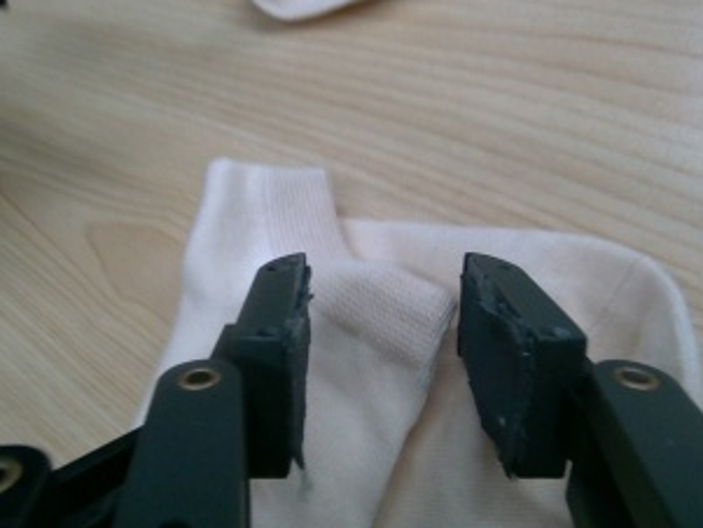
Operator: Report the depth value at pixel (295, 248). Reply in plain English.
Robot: In camera coordinates, pixel (295, 248) has a depth of 124 mm.
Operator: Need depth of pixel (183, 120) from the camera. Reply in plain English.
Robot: The depth at pixel (183, 120) is 179 mm.
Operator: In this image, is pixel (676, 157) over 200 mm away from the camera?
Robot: No
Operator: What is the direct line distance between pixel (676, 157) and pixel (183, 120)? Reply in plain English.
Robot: As the crow flies, pixel (676, 157) to pixel (183, 120) is 152 mm.
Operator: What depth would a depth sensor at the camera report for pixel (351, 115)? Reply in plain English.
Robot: The camera sees pixel (351, 115) at a depth of 162 mm.
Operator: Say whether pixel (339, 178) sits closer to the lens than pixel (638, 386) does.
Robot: No
